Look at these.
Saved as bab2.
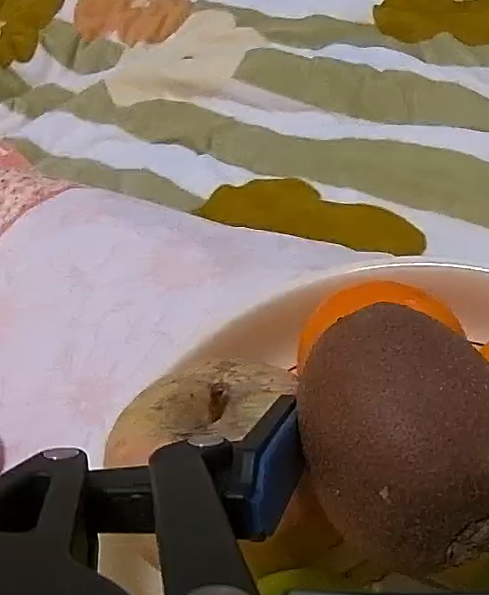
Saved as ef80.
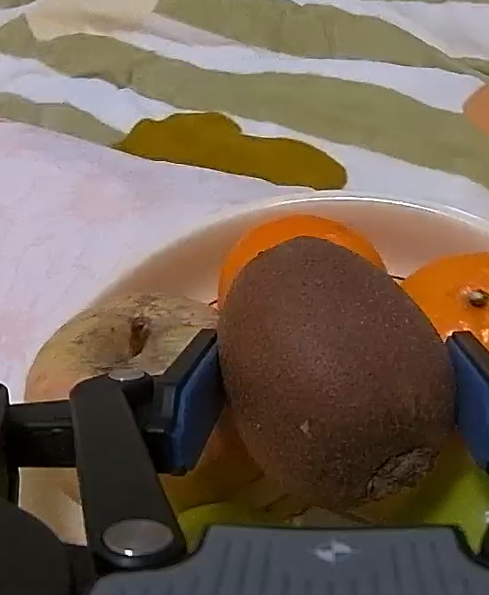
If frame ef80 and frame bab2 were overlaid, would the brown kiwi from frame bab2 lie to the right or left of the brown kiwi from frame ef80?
right
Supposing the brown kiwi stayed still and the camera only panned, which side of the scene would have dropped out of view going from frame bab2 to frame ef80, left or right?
left
